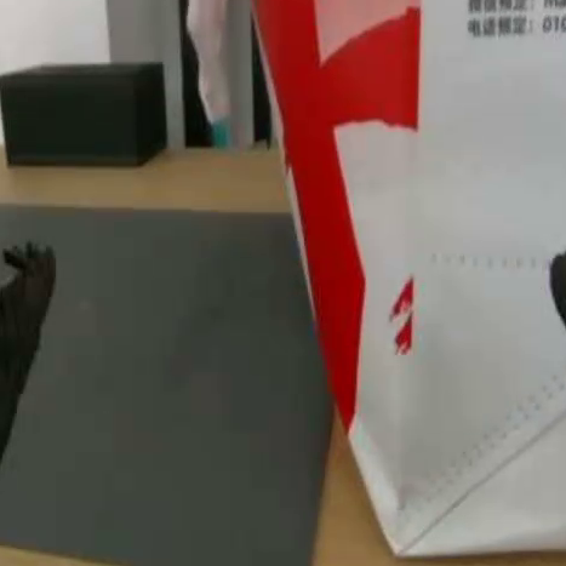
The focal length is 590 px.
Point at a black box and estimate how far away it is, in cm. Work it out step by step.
Position in the image: (69, 114)
Opposite edges: (3, 116), (165, 114)
Span in the image = sqrt((165 - 3)^2 + (116 - 114)^2) = 162 px
True span ≈ 22.3 cm
Depth = focal length * true span / span in the image = 590 * 22.3 / 162 = 81.2 cm
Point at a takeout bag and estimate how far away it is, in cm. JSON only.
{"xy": [547, 41], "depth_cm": 21.2}
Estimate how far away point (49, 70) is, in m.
0.82
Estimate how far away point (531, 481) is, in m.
0.24
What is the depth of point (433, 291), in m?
0.24
